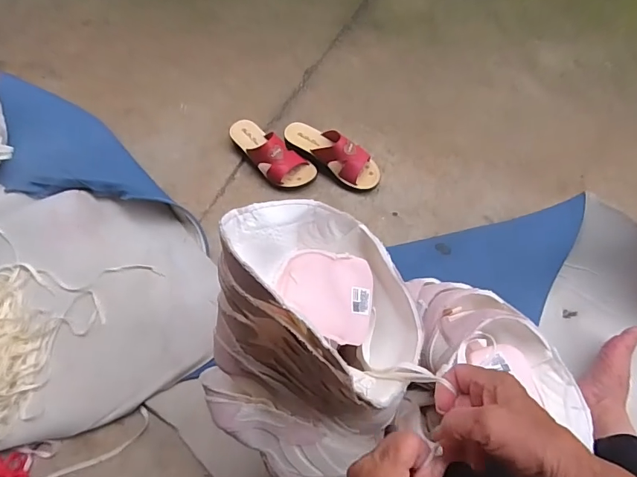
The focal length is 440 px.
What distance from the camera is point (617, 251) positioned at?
0.752 metres

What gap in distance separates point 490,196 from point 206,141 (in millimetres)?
633

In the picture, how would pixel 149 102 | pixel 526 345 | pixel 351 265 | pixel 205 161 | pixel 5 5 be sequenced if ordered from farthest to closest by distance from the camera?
pixel 5 5 > pixel 149 102 > pixel 205 161 > pixel 526 345 > pixel 351 265

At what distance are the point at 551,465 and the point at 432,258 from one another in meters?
0.515

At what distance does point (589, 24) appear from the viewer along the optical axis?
115.1 centimetres

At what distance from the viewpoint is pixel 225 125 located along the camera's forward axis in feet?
3.325

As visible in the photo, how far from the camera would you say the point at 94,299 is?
80.3 centimetres

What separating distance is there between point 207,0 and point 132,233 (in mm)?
774

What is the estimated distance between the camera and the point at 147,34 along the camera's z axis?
1.212 m

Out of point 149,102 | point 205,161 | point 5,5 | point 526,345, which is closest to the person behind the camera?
point 526,345

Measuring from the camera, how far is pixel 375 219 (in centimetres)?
89.2

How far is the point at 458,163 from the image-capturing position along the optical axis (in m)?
0.942

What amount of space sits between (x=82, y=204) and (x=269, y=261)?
0.664m

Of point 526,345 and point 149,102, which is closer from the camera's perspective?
point 526,345

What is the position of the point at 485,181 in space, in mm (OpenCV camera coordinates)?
(358, -122, 934)

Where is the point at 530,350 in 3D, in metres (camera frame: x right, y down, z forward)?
(0.253, 0.133, 0.524)

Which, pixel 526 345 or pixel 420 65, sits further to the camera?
pixel 420 65

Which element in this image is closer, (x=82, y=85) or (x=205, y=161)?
(x=205, y=161)

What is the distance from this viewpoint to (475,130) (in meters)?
0.984

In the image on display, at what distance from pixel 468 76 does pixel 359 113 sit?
0.924 feet

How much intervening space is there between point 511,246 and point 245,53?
2.653 feet

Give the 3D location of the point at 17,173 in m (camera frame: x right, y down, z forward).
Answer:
(-0.624, -0.136, 0.914)

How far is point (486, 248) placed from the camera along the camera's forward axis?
787 millimetres
